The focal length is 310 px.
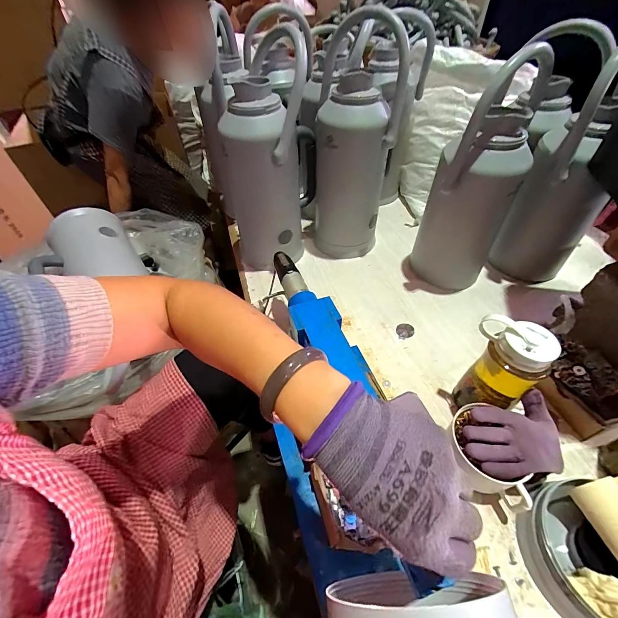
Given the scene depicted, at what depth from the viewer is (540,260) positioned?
69.8cm

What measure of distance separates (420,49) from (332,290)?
0.687m

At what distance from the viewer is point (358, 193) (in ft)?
2.333

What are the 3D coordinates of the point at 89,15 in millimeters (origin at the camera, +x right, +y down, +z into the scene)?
(-567, -759, 791)

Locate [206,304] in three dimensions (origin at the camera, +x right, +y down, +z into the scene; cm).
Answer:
(-10.0, -0.5, 29.8)

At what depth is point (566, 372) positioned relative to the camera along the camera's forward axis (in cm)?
49.3

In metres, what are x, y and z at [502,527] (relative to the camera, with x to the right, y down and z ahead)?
(0.267, 0.302, 0.422)

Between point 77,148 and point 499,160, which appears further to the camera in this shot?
point 77,148

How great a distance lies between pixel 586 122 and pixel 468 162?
0.615ft

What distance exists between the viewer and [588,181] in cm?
55.4

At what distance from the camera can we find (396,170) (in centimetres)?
95.1

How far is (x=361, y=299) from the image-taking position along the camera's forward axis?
0.711 m

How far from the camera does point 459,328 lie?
650 mm

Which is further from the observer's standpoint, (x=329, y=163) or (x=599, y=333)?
(x=329, y=163)

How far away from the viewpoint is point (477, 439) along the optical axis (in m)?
0.424

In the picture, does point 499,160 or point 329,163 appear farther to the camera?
point 329,163

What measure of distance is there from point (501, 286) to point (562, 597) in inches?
22.21

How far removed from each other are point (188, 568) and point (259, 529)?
0.616 metres

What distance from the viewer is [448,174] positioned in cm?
56.2

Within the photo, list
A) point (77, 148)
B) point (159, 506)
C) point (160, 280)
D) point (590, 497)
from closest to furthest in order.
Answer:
point (160, 280), point (590, 497), point (159, 506), point (77, 148)

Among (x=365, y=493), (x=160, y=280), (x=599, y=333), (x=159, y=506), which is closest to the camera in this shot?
(x=365, y=493)

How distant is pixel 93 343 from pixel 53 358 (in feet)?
0.090

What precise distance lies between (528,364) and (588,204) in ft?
1.340
